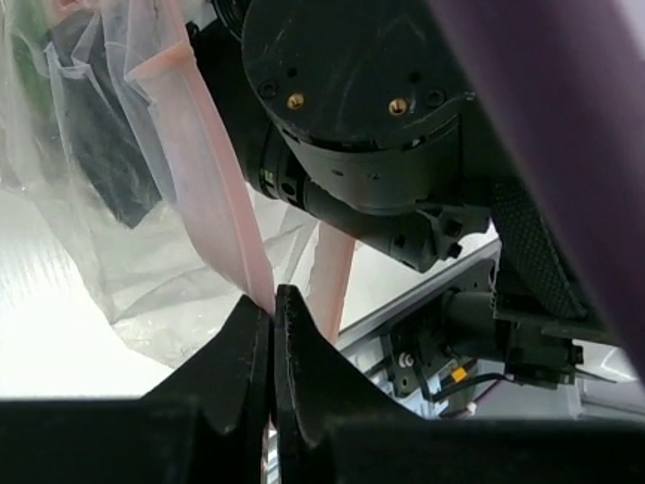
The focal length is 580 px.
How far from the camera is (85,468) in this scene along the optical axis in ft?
0.103

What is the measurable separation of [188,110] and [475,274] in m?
0.490

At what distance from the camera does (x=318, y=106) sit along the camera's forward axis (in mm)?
125

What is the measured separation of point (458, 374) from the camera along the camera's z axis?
586mm

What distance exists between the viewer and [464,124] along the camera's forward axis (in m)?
0.130

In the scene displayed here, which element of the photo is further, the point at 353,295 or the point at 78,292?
the point at 353,295

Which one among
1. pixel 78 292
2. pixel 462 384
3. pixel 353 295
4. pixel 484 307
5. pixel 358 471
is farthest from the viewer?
pixel 462 384

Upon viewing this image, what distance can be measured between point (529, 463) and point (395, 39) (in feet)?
0.345

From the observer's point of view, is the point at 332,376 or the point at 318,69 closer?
the point at 332,376

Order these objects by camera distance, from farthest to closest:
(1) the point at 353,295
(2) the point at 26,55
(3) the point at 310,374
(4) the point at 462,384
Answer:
(4) the point at 462,384 > (1) the point at 353,295 > (2) the point at 26,55 > (3) the point at 310,374

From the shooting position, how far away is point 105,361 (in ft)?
1.051

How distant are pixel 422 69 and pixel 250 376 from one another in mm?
72

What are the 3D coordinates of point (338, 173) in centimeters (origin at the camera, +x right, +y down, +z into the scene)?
(0.4, -1.6, 13.8)

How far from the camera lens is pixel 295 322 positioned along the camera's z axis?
4.50 inches

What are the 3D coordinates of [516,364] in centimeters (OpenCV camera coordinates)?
(16.2, 10.3, 51.0)

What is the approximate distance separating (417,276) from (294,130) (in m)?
0.440

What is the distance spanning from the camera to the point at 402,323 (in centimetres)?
52.1

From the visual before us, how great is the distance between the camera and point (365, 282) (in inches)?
19.48

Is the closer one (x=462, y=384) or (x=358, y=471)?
(x=358, y=471)

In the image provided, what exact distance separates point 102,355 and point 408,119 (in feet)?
0.852

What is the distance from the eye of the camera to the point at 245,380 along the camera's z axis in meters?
0.086

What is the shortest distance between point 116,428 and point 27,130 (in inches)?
11.35

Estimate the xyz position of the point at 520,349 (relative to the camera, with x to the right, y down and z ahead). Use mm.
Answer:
(164, 89, 503)
